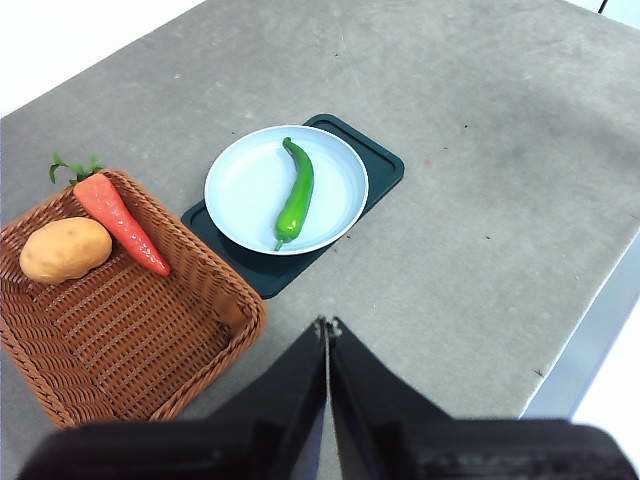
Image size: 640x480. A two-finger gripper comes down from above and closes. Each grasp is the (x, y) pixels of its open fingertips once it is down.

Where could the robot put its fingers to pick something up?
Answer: [[282, 193], [322, 187]]

